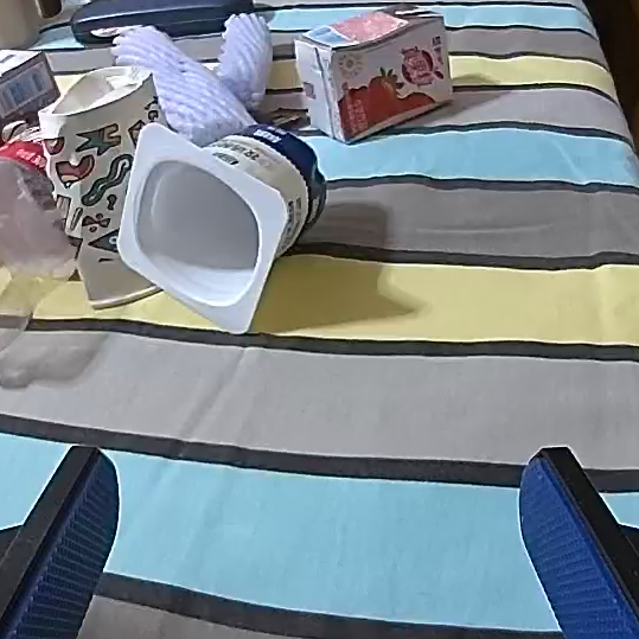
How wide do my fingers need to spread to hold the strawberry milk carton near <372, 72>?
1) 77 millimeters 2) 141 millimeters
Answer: 1
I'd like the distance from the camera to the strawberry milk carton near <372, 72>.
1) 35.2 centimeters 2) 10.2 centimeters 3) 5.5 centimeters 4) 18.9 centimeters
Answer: 1
